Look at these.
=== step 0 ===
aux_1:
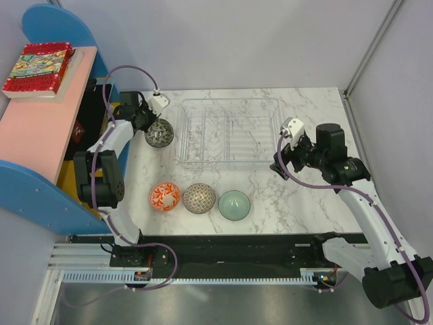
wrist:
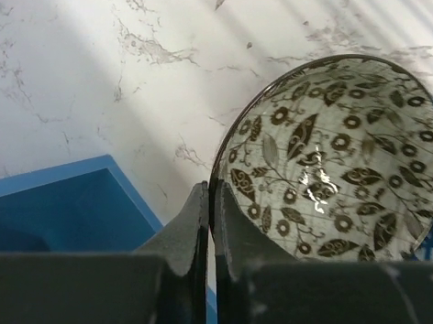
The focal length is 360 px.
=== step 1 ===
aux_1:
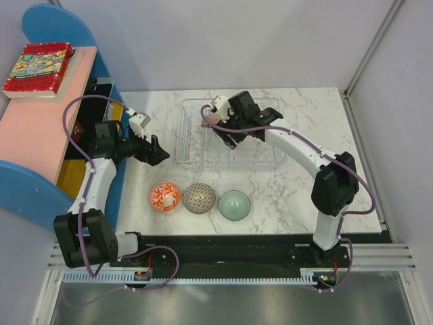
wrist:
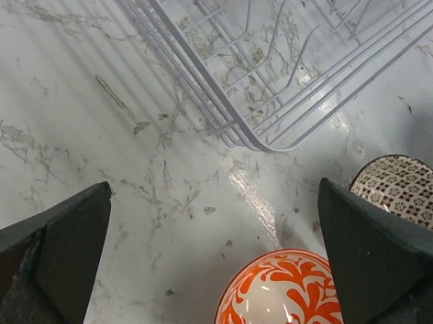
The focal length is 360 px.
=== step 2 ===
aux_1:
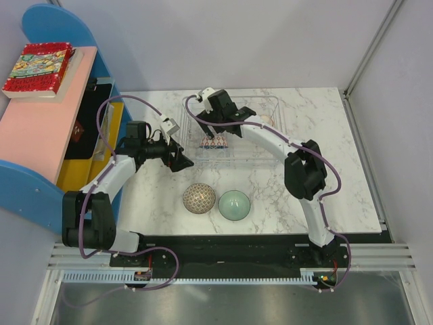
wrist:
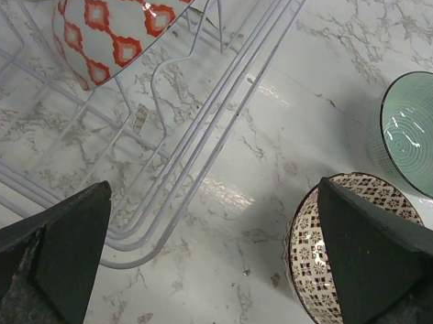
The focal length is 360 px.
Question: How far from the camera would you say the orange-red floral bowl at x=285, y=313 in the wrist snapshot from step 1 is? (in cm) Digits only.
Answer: 29.6

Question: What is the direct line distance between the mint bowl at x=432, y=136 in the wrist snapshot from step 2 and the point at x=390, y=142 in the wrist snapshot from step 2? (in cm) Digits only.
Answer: 4.2

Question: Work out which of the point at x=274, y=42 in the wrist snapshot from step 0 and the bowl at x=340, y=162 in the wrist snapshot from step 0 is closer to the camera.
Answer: bowl at x=340, y=162 in the wrist snapshot from step 0

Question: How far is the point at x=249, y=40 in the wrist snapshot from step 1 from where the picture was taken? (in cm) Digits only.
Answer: 34.1

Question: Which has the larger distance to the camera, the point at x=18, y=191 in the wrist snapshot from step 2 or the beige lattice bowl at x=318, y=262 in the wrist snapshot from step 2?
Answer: beige lattice bowl at x=318, y=262 in the wrist snapshot from step 2

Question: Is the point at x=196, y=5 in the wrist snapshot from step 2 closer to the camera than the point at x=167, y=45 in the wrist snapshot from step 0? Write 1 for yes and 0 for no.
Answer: 0

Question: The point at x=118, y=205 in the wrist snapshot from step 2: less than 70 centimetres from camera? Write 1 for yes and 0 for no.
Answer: 1

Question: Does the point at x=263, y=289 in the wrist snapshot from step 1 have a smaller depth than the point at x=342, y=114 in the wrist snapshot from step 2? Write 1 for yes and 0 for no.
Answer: 1

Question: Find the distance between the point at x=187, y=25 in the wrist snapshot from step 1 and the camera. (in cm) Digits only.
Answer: 32.5

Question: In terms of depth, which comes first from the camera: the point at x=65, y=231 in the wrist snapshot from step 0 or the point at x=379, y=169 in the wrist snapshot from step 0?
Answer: point at x=379, y=169 in the wrist snapshot from step 0

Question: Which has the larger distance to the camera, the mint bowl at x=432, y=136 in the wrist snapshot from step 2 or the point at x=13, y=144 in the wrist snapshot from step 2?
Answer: mint bowl at x=432, y=136 in the wrist snapshot from step 2

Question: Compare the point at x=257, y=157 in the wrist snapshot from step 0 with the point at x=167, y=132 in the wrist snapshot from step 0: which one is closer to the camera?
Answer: point at x=257, y=157 in the wrist snapshot from step 0

